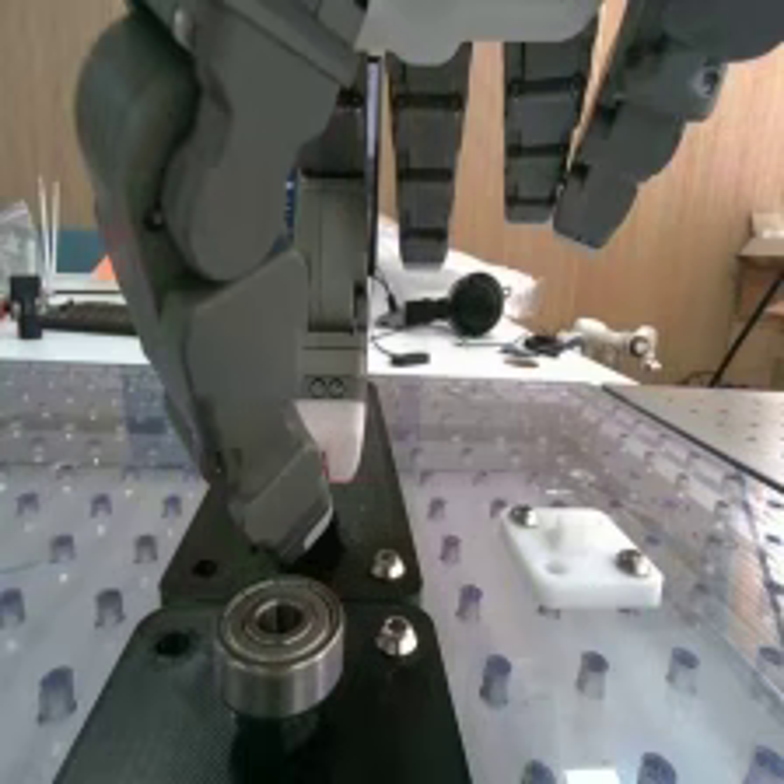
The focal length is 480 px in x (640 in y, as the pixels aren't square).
Imagine sliding the black plate at <418, 691> to where the metal bearing at <281, 645> is: how far left/right, up/down and forward/back does it go, by the camera's axes? left: 24 millimetres, up: 13 millimetres and back: 16 millimetres
To place the black plate at <418, 691> at the white block at <582, 558>, which direction across the image would it travel, left or right? right
To reach where the white block at <582, 558> sits, must the metal bearing move closer to the camera or farther from the camera? farther
